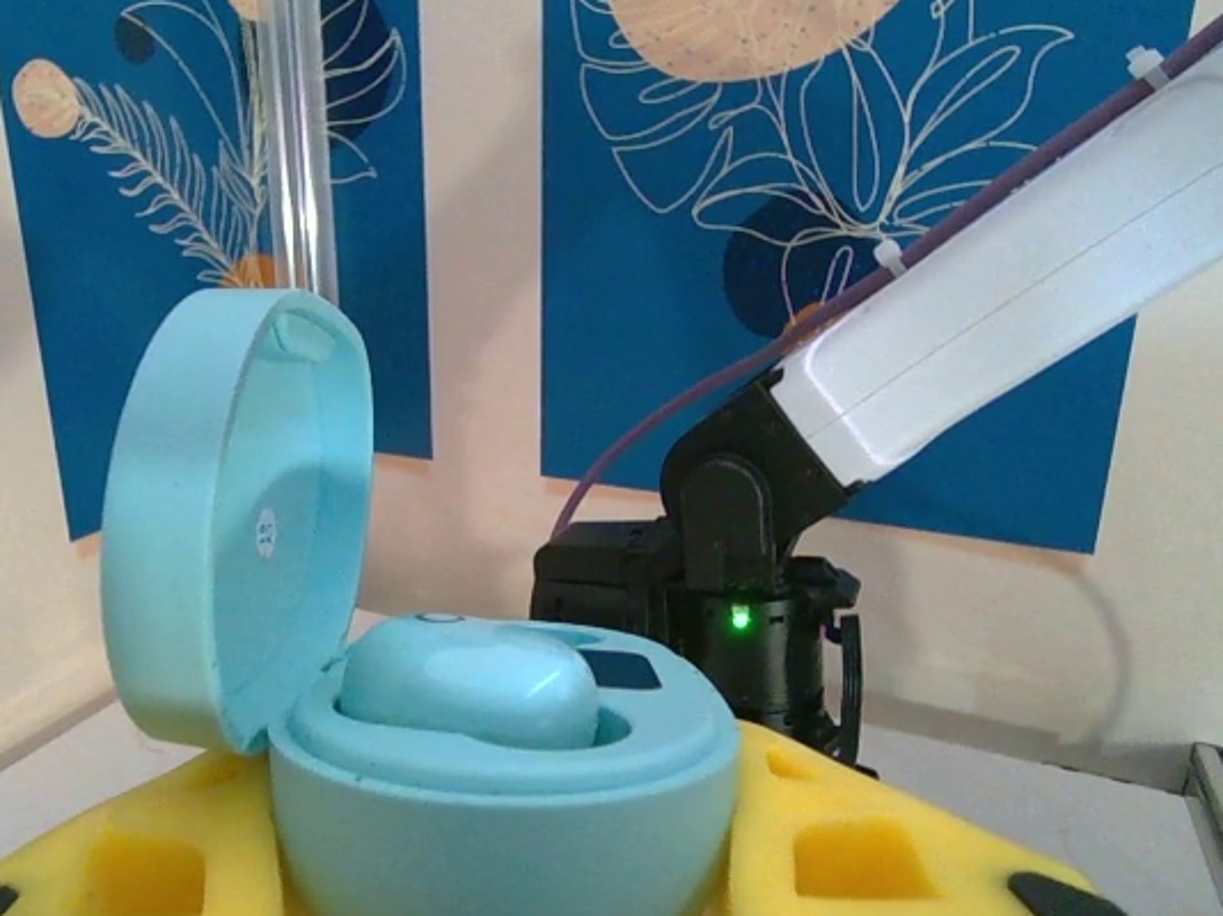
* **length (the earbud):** 2.3cm
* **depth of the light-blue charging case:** 6.7cm
